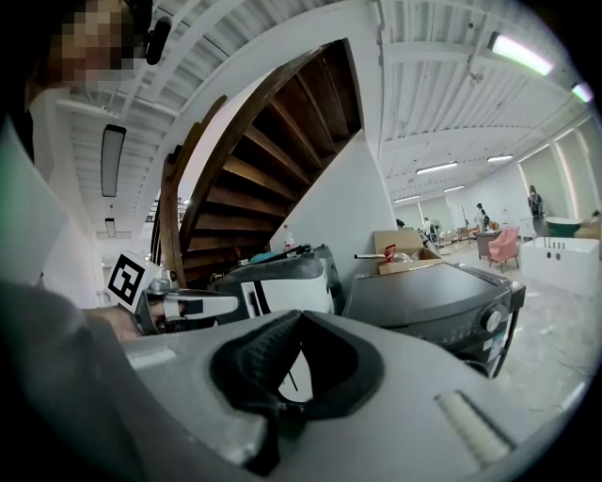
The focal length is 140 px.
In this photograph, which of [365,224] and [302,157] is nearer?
[302,157]

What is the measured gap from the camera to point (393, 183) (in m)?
3.890

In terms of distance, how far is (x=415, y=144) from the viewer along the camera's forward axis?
6.000ft

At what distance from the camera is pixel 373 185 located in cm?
166.3

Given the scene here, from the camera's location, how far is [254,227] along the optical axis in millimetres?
1732

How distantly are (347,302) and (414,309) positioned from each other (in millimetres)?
270

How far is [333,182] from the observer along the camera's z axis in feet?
5.939

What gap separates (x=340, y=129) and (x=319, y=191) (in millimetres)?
849

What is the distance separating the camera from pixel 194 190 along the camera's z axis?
97.1 centimetres

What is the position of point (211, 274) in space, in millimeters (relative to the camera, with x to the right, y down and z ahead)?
(-1213, 467, 1708)

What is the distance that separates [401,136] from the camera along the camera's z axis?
6.131 ft

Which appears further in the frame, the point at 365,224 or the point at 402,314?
the point at 365,224

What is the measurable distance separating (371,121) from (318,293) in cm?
194.3

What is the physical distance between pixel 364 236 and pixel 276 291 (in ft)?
4.832

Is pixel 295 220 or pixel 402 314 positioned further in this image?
pixel 295 220

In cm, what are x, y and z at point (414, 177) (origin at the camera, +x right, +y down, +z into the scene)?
(303.4, -167.2, 301.6)

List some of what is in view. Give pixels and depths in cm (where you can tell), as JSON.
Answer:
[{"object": "wooden staircase", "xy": [264, 161], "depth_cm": 116.7}, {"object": "machine", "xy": [433, 293]}]

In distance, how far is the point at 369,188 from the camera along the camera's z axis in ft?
5.522
